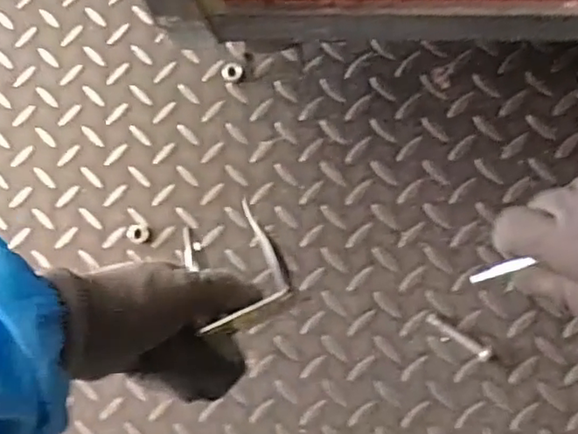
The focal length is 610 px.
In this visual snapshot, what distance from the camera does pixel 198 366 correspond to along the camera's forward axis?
392 millimetres

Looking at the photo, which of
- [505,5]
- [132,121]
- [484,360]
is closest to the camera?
[505,5]

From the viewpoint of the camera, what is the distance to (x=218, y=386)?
0.40 metres

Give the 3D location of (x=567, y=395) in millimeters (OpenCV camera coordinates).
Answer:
(240, 154, 528)

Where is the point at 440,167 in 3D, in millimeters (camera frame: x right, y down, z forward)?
(137, -45, 555)

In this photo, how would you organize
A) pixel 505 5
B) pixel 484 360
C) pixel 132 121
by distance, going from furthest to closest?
pixel 132 121, pixel 484 360, pixel 505 5

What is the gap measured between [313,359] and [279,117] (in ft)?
0.74

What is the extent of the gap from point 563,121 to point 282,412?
365 millimetres

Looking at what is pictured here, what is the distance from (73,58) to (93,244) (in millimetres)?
183

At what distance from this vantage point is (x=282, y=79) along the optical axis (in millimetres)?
572

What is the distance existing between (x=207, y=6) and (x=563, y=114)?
33.7 centimetres

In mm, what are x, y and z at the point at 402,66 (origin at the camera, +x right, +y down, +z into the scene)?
(106, -139, 568)

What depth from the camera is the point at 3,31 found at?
60.2cm

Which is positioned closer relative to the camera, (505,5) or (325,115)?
(505,5)

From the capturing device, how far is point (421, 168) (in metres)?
0.56

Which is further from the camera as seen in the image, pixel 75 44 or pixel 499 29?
pixel 75 44

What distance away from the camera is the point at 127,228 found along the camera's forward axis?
575 millimetres

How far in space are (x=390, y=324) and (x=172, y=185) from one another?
0.783 ft

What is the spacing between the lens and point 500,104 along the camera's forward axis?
55.3cm

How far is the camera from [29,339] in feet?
0.87

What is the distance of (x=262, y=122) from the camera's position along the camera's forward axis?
57.3 cm

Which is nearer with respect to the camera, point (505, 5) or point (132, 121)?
point (505, 5)

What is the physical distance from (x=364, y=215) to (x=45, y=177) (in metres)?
0.31
